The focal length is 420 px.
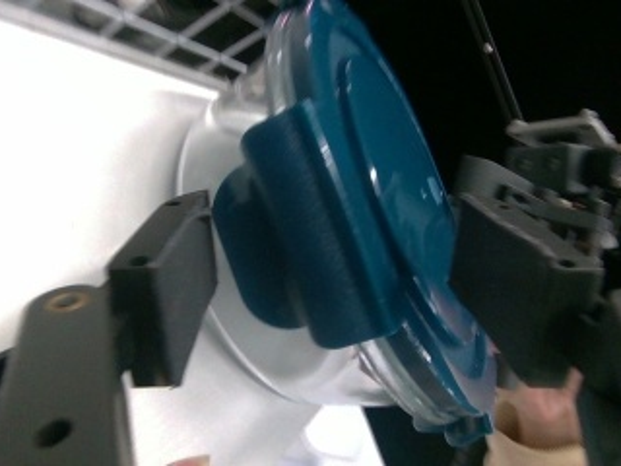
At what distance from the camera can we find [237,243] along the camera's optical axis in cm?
9.7

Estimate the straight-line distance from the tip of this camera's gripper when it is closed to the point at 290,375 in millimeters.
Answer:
75

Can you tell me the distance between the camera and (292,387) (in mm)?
156

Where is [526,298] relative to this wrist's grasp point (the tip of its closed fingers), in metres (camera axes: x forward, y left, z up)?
(-0.032, -0.035, -0.016)

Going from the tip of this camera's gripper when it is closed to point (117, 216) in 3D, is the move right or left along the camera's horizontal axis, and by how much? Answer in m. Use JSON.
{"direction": "left", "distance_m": 0.061}

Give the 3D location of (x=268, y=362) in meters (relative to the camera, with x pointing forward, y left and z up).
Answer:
(0.147, 0.015, -0.045)

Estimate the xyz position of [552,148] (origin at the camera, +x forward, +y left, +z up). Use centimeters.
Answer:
(26.5, -15.2, 5.3)

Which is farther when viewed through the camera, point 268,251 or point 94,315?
point 268,251

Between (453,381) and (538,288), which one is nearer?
(538,288)

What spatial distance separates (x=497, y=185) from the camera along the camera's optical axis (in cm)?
17.7

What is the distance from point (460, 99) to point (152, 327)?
129.3 centimetres

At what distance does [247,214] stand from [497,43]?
1308 mm

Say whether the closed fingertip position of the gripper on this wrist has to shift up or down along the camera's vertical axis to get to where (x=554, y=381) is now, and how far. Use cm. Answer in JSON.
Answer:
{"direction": "down", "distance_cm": 3.1}

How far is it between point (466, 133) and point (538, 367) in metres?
1.240

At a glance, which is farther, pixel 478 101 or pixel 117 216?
pixel 478 101

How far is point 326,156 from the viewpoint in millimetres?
80

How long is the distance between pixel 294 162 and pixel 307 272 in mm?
21

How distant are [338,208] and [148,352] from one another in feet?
0.138

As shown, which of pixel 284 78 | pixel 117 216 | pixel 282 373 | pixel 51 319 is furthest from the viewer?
pixel 282 373

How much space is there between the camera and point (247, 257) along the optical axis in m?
0.098

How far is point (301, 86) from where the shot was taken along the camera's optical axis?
3.55 inches

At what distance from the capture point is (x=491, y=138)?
1174mm

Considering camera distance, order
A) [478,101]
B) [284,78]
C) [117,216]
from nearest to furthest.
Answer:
[284,78]
[117,216]
[478,101]

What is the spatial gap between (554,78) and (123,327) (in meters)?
1.295

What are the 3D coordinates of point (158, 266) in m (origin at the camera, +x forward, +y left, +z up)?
(0.068, 0.025, -0.006)

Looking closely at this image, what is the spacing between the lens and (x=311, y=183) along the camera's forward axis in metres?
0.080

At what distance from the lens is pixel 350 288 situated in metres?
0.081
